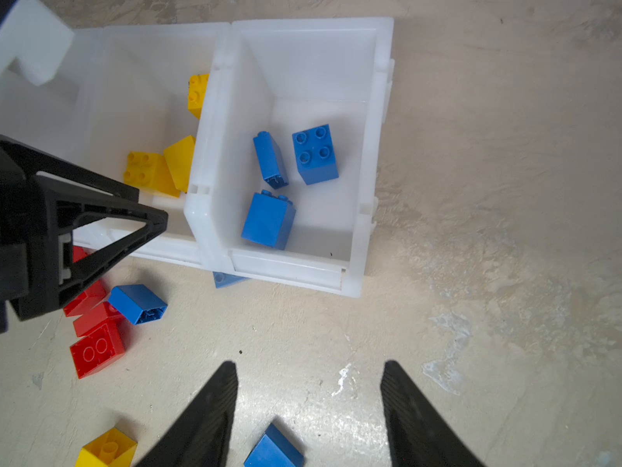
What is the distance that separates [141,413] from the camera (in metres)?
0.261

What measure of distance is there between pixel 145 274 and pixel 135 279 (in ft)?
0.047

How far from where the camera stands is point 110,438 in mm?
252

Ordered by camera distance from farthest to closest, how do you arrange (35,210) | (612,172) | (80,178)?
(612,172)
(80,178)
(35,210)

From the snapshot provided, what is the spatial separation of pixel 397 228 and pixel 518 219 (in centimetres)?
9.6

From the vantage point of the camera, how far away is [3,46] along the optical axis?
0.357 ft

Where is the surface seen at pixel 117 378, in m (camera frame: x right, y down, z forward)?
(-0.199, 0.139, 0.271)

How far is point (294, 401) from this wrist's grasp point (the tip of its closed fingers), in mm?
167

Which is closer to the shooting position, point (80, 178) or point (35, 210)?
point (35, 210)

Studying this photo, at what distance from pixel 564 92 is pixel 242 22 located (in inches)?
10.63

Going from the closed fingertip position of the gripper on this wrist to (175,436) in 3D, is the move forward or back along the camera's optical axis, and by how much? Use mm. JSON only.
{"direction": "back", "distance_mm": 32}

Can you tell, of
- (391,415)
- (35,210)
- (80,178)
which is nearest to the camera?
(391,415)

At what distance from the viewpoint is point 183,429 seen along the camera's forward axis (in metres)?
0.065

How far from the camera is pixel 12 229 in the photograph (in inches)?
5.00

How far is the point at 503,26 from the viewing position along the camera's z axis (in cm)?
23.6

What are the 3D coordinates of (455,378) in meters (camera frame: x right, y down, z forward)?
(0.116, 0.109, 0.213)

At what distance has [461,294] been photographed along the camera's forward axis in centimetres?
21.9

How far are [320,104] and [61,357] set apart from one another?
1.231 feet

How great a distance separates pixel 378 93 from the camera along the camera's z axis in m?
0.171

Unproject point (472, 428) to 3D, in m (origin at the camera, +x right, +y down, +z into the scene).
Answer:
(0.127, 0.143, 0.207)

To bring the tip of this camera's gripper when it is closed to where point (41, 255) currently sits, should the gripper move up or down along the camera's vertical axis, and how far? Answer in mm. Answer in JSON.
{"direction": "up", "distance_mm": 39}

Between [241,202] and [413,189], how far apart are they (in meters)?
0.151

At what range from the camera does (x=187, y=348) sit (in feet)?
0.853

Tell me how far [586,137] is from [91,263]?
37.6cm

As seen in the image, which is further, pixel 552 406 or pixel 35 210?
pixel 552 406

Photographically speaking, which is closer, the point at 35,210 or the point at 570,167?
the point at 35,210

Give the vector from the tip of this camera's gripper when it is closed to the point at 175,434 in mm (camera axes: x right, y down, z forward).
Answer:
(-31, -4, -31)
